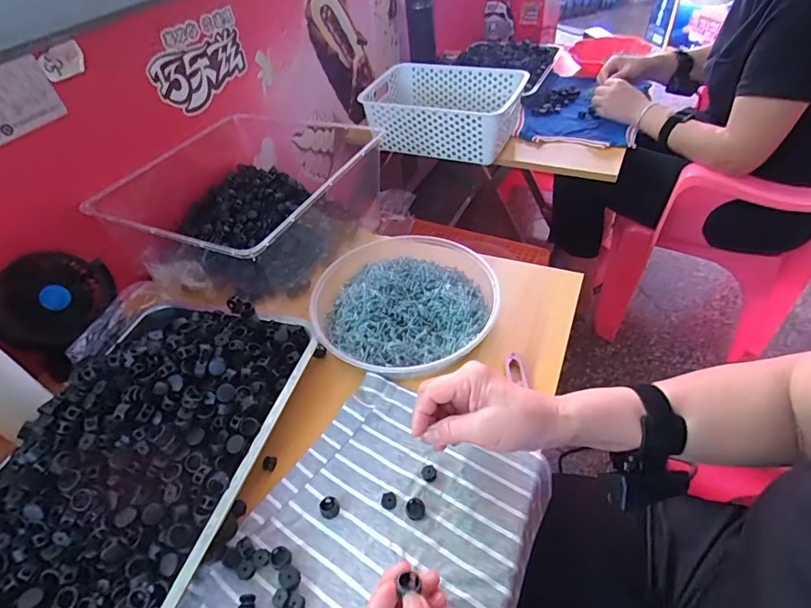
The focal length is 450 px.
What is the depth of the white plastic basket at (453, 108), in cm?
96.1
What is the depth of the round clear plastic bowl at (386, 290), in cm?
55.5
